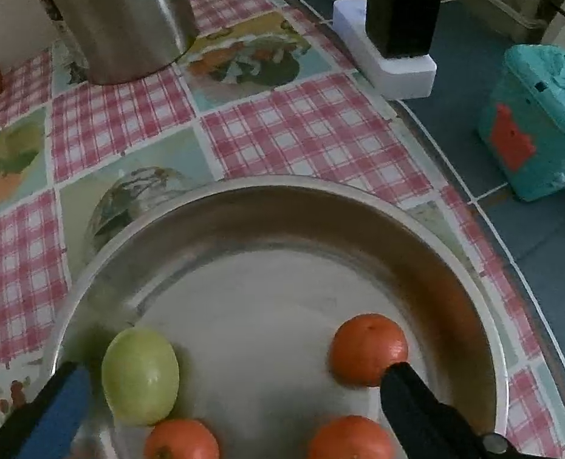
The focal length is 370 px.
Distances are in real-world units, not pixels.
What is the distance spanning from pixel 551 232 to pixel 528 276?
4.6 centimetres

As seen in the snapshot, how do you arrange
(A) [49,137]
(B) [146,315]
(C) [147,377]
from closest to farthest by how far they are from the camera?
(C) [147,377]
(B) [146,315]
(A) [49,137]

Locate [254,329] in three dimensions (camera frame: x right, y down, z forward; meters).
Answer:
(-0.015, 0.054, 0.197)

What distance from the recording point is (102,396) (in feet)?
0.569

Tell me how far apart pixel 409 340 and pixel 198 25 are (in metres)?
0.345

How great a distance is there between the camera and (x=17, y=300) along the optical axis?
209mm

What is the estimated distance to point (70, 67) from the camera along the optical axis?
0.330m

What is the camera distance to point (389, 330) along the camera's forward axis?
163 mm

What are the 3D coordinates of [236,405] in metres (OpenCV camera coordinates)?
(-0.022, 0.092, 0.178)

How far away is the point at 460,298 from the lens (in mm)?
168

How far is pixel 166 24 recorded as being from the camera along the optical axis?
0.921 feet

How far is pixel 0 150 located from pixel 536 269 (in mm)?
451

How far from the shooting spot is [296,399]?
0.179 metres

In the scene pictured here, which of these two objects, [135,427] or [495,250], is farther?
[495,250]

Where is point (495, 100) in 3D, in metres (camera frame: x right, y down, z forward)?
(0.147, -0.090, 0.214)

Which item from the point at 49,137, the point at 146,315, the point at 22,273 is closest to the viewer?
the point at 146,315

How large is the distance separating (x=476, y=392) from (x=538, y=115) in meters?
0.159

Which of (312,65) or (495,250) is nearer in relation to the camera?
(495,250)

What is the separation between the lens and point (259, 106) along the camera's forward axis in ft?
0.887

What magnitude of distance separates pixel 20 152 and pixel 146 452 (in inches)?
10.97

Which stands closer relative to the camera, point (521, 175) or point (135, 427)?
point (135, 427)

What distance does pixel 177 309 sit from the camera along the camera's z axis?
201 millimetres

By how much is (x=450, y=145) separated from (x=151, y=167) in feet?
0.708
